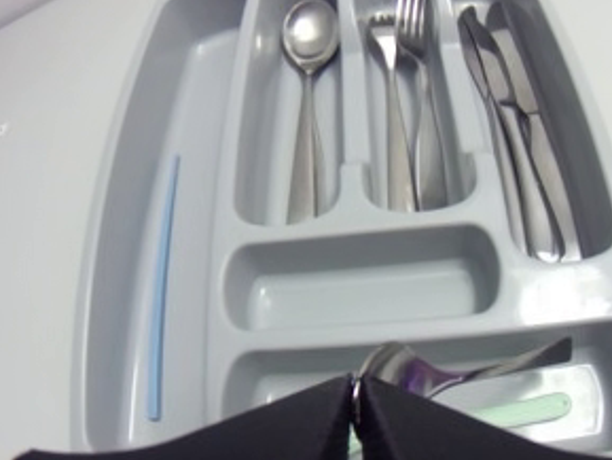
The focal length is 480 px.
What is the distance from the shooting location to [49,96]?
0.432 metres

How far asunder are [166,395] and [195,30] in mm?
287

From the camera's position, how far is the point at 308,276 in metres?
0.246

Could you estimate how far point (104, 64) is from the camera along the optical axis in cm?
42.8

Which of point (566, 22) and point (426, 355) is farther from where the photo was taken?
point (566, 22)

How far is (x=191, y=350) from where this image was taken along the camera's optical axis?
257 mm

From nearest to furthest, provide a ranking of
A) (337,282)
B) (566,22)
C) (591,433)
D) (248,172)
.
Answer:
(591,433)
(337,282)
(248,172)
(566,22)

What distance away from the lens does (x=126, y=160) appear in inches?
11.37

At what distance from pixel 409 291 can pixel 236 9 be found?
27.0 cm

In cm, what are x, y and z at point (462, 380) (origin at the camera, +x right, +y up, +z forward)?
(7.1, -6.9, 20.4)

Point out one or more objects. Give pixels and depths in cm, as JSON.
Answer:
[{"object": "thin blue stick", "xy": [162, 285], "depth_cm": 28.0}, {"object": "spoon", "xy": [308, 49], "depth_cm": 33.2}, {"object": "fork", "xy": [411, 34], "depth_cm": 31.4}]

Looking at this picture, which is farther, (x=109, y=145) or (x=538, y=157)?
(x=109, y=145)

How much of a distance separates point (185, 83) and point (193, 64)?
0.92 inches

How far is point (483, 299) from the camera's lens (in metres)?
0.215

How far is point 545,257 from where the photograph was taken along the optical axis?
0.746ft

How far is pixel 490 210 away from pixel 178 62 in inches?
10.81

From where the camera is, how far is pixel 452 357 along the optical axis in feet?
0.678

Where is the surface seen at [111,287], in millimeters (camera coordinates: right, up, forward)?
(-112, -31, 258)
